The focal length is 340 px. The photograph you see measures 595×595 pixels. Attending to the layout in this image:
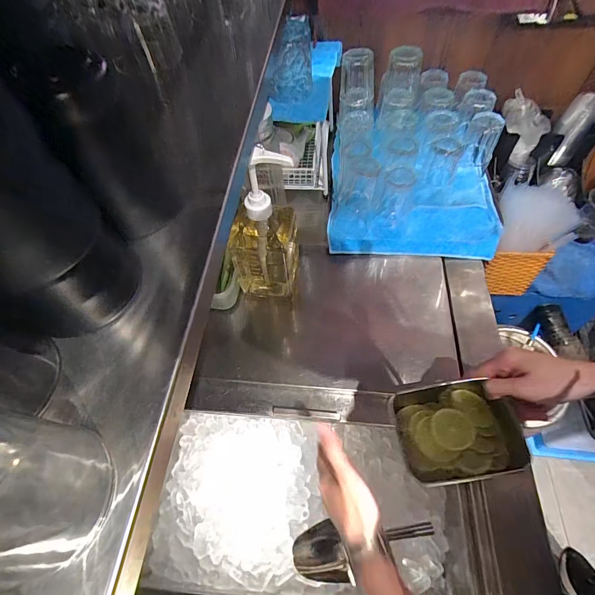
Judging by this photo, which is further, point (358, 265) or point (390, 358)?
point (358, 265)

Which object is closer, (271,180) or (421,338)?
(421,338)

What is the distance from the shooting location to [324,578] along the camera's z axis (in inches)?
18.85

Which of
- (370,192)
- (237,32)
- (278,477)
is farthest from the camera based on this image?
(370,192)

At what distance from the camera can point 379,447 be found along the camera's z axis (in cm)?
58.9

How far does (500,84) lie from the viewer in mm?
852

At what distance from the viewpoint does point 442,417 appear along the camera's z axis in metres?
0.40

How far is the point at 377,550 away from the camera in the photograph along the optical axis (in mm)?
320

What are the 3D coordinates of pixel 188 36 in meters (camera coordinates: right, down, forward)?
(-0.152, -0.365, 0.481)

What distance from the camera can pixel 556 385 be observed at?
0.36 m

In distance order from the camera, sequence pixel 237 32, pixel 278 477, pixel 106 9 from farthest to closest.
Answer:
pixel 278 477, pixel 237 32, pixel 106 9

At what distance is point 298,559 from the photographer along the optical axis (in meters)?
0.49

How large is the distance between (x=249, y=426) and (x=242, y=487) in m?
0.10

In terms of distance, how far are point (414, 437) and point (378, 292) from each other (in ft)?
0.96

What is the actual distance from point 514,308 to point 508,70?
0.57 meters

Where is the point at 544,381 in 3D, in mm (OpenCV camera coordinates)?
(260, 89, 362)

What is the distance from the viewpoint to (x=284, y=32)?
534mm

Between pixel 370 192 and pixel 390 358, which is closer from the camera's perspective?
pixel 390 358

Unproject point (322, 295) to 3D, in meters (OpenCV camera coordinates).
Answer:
(0.047, -0.004, 0.642)

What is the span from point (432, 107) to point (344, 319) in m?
0.47

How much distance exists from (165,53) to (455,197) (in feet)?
1.94

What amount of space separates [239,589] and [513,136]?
1041 mm

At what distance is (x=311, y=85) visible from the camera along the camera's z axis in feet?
2.03
